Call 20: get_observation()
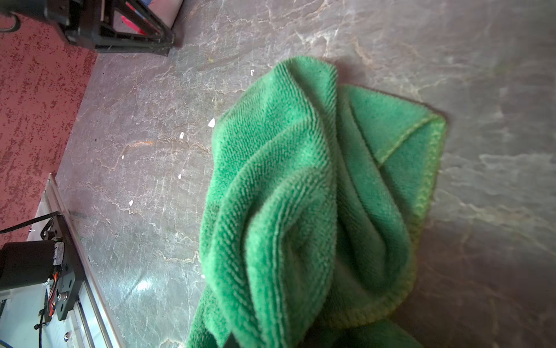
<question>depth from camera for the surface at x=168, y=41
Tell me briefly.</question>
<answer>It's about 251 mm away.</answer>
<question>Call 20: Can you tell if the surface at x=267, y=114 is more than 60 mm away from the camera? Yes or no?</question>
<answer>yes</answer>
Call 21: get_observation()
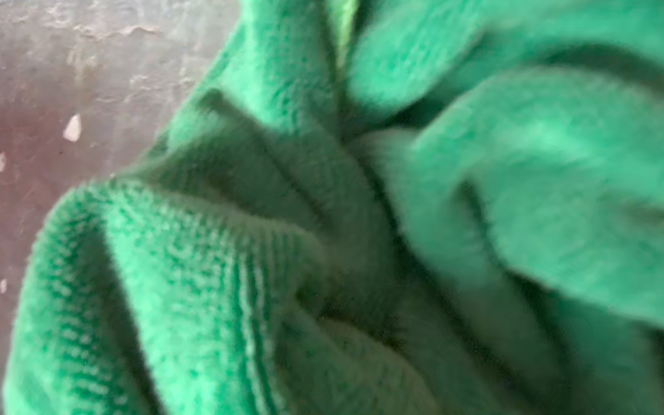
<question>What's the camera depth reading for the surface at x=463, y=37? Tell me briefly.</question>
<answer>The camera is 78 mm from the surface at x=463, y=37.</answer>
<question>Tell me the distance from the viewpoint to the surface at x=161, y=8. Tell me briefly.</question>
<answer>Approximately 150 mm.</answer>
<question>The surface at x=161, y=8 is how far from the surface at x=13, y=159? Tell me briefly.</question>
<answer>Roughly 91 mm.</answer>
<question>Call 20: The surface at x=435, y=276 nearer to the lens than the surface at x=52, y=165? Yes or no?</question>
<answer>yes</answer>
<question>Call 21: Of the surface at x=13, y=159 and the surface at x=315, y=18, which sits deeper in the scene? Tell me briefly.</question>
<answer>That's the surface at x=13, y=159.</answer>
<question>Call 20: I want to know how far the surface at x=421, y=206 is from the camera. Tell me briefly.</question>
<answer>About 94 mm from the camera.</answer>
